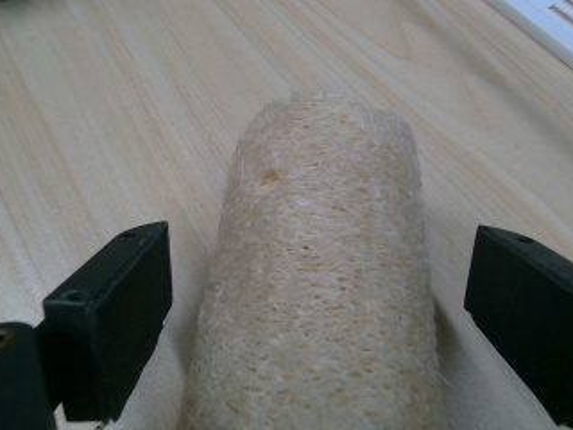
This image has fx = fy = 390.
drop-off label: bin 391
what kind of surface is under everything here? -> It's a light surface with a wood-grain pattern.
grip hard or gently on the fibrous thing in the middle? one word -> Gently
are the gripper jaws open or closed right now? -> The jaws are open, one on each side of the view.
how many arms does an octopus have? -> An octopus has eight arms.
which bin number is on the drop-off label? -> Bin 391
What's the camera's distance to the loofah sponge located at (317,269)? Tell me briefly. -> The camera is 66 mm from the loofah sponge located at (317,269).
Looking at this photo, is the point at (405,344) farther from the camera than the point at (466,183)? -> no
